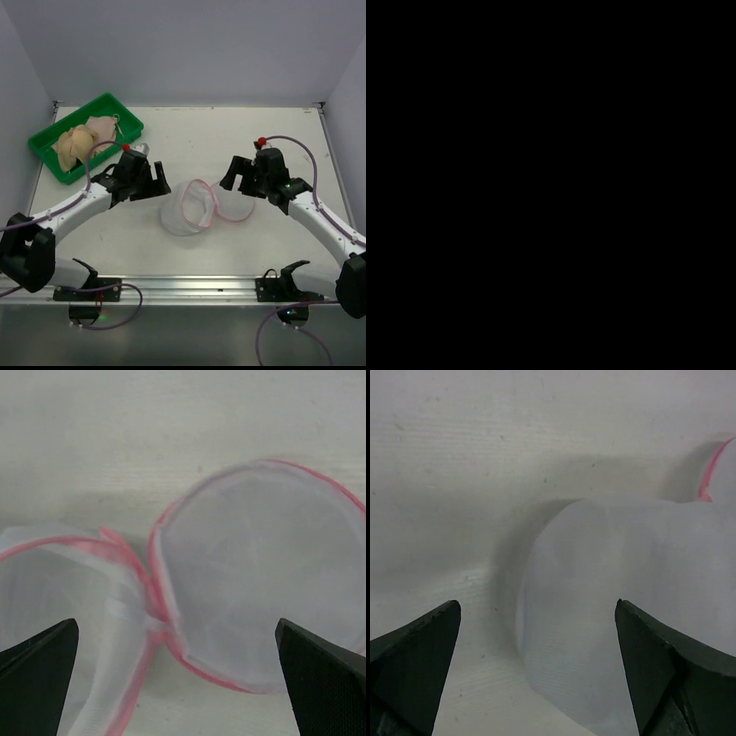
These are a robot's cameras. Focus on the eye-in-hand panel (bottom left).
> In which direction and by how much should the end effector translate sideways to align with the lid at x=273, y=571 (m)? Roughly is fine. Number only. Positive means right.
+0.07
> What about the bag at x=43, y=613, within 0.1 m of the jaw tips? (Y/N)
N.
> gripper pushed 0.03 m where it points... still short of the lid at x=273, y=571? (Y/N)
Y.
